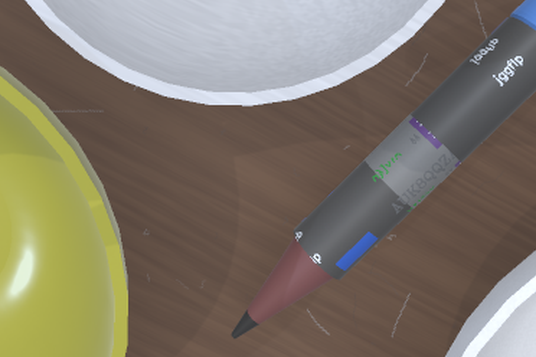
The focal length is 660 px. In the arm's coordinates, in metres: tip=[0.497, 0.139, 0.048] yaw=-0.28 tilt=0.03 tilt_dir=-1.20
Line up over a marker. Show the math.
Marker: pixel (427, 147)
Going straight down, the gripper lands at: (242, 179)
Gap right in the picture ≈ 0.048 m
Gap up in the picture ≈ 0.014 m
Picture right, in the arm's axes = (cos(yaw), sin(yaw)) = (cos(-0.28), sin(-0.28)) = (0.961, -0.276)
Picture up, in the arm's axes = (-sin(yaw), cos(yaw)) = (0.276, 0.961)
Move = gap right * picture right + gap up * picture up = 0.048 * (0.961, -0.276) + 0.014 * (0.276, 0.961) = (0.050, 0.000) m
Goal = tip + move = (0.497, 0.139) + (0.050, 0.000) = (0.547, 0.139) m
Length of the move = sqrt(0.050^2 + 0.000^2) = 0.050 m
Lined up to begin with (within 0.02 m)? 0.050 >= 0.02, so no
